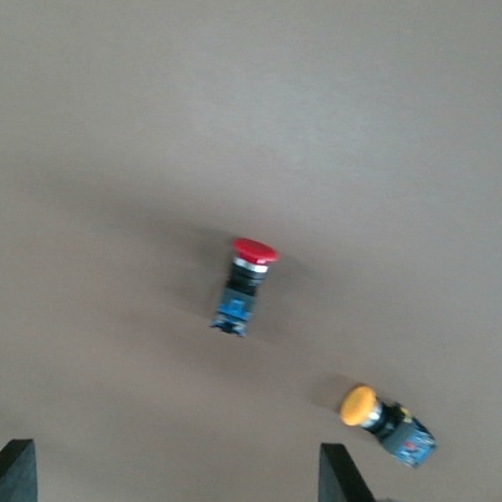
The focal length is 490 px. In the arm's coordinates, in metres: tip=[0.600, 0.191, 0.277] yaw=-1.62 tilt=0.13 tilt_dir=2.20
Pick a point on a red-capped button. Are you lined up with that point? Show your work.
Red-capped button: at (256, 252)
Where the gripper would land: (227, 294)
Gap right in the image ≈ 0.024 m
Gap up in the image ≈ 0.033 m
Image right, in the arm's axes = (cos(yaw), sin(yaw)) = (cos(-1.62), sin(-1.62)) = (-0.049, -0.999)
Image up, in the arm's axes = (-sin(yaw), cos(yaw)) = (0.999, -0.049)
Move = gap right × image right + gap up × image up = 0.024 × (-0.049, -0.999) + 0.033 × (0.999, -0.049) = (0.032, -0.026) m
Goal = tip + move = (0.600, 0.191) + (0.032, -0.026) = (0.632, 0.165) m
Length of the move = √(0.032² + (-0.026)²) = 0.041 m
Lined up (within 0.02 m)? 0.041 ≥ 0.02, so no
